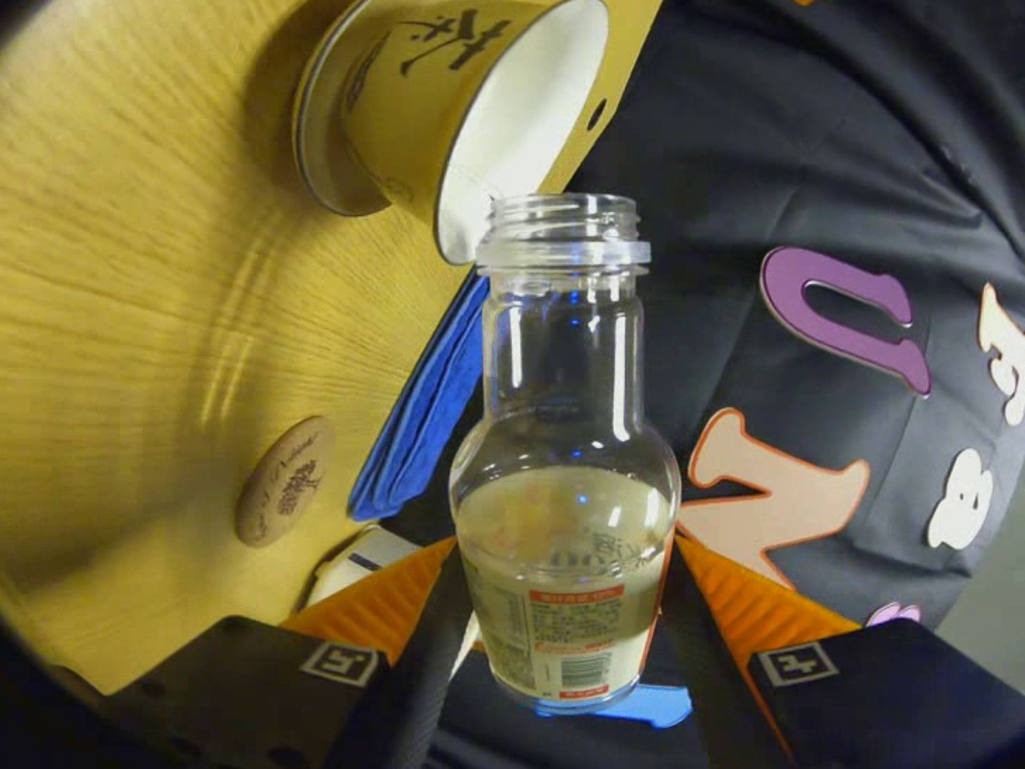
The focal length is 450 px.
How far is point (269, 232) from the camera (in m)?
0.126
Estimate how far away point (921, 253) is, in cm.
70.8
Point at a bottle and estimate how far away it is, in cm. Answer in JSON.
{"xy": [566, 491], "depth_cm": 9.3}
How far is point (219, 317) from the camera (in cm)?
12.1
